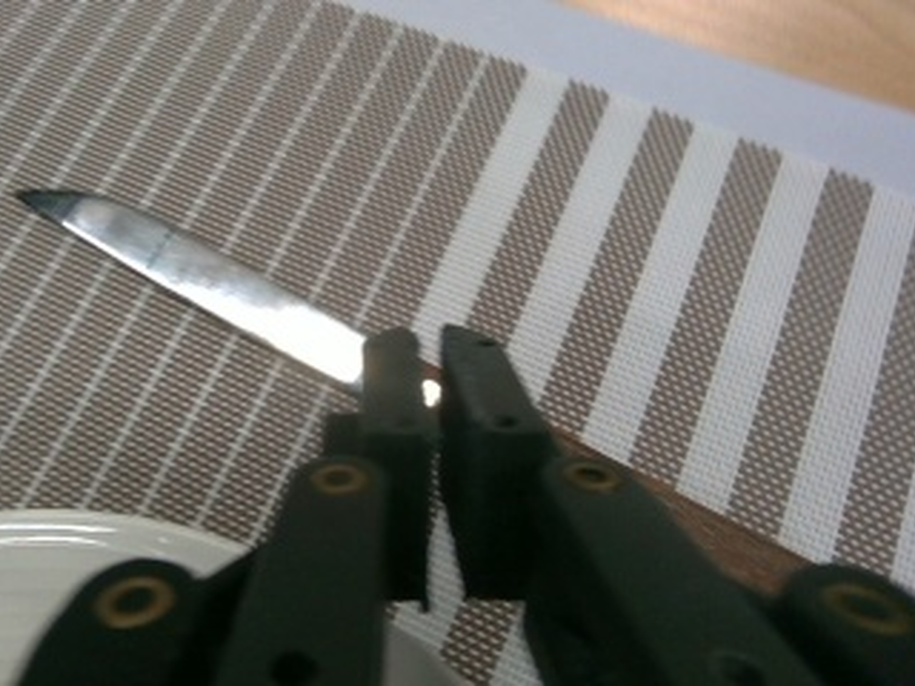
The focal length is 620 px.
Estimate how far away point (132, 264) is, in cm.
15.4
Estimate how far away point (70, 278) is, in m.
0.154
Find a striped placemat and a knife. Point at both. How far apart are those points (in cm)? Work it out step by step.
Striped placemat: at (679, 270), depth ≈ 14.8 cm
Knife: at (193, 281), depth ≈ 15.2 cm
Difference across the image ≈ 11.7 cm
Depth difference = 15.2 - 14.8 = 0.4 cm
Straight-line distance = sqrt(difference across the image^2 + depth difference^2) = sqrt(11.7^2 + 0.4^2) = 11.7 cm
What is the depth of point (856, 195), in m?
0.151
